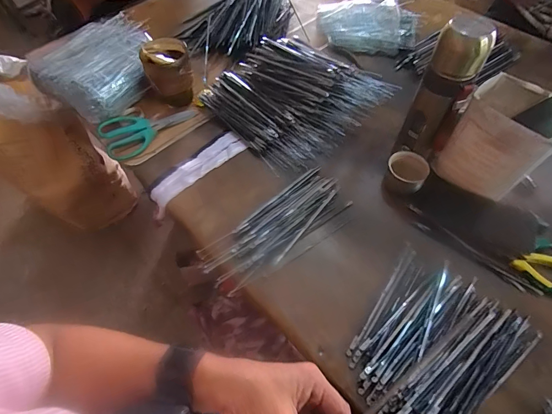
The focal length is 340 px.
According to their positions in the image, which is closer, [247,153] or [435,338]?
[435,338]

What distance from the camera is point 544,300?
1.511 feet

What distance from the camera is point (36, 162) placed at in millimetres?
996

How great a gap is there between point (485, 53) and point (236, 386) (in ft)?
1.512

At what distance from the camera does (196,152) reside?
2.044 feet

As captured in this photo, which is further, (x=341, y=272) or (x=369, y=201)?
(x=369, y=201)

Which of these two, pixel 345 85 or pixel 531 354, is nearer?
pixel 531 354

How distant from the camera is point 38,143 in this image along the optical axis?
0.954 metres

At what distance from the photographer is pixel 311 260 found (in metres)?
0.513

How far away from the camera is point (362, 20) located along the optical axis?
78.3 cm

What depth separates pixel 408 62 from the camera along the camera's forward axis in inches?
29.04

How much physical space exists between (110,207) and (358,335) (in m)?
1.049

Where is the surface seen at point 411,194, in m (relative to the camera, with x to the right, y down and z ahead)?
(0.226, -0.022, 0.564)

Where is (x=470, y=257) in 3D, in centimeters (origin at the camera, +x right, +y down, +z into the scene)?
(28.6, 7.5, 49.7)

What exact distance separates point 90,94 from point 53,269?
82.9 centimetres

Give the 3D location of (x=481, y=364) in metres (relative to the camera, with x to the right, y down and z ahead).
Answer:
(0.250, 0.192, 0.411)

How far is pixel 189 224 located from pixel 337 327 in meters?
0.276

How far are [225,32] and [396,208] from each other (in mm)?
569

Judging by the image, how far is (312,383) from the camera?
29.7cm

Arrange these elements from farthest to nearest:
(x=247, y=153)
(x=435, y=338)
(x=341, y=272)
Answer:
(x=247, y=153), (x=341, y=272), (x=435, y=338)

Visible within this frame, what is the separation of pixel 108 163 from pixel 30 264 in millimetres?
463

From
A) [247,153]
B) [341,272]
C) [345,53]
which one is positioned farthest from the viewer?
[345,53]

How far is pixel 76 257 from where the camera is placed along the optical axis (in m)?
1.198
